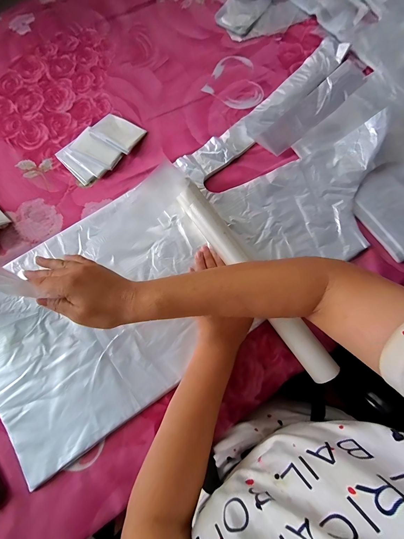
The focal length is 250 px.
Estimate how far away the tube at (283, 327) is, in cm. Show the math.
Endpoints: (182, 190), (332, 380)
Physical size: about 36.4 cm
Apparent size = sqrt((332 - 182)^2 + (380 - 190)^2) = 242 px
Depth = focal length * physical size / apparent size = 250 * 36.4 / 242 = 37.6 cm
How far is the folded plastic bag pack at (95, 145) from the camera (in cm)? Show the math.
Endpoints: (70, 173), (131, 122)
Physical size: about 14.8 cm
Apparent size = sqrt((131 - 70)^2 + (173 - 122)^2) = 80 px
Depth = focal length * physical size / apparent size = 250 * 14.8 / 80 = 46.2 cm
